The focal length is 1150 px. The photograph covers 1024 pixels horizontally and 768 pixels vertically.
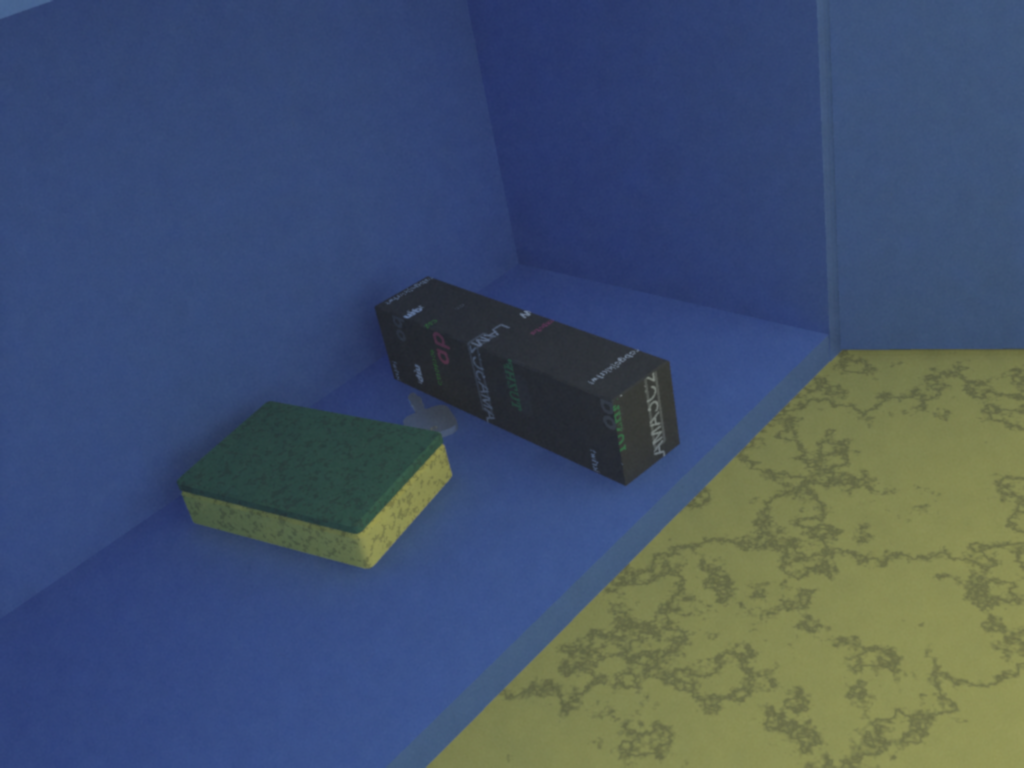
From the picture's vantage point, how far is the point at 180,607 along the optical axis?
512mm

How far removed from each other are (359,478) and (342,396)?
0.412 feet

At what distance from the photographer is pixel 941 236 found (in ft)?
1.854

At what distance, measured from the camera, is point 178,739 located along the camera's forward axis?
44.5 centimetres

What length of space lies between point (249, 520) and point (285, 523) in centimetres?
2.4

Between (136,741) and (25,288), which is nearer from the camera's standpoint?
(136,741)

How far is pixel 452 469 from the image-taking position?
56.3 centimetres

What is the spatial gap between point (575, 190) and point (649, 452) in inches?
8.08

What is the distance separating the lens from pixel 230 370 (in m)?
0.592

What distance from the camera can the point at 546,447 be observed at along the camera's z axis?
561 mm

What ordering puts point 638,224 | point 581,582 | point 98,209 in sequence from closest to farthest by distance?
point 581,582 → point 98,209 → point 638,224

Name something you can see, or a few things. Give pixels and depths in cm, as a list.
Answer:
- box [533, 377]: 53.8 cm
- sponge [317, 481]: 52.7 cm

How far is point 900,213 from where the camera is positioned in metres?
0.564

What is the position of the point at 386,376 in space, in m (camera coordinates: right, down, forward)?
(-0.071, -0.004, 0.651)

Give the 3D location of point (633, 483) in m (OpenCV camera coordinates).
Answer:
(0.056, 0.046, 0.528)

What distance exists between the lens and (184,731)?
17.63 inches

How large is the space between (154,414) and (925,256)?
390mm

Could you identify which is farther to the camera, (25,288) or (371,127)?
(371,127)
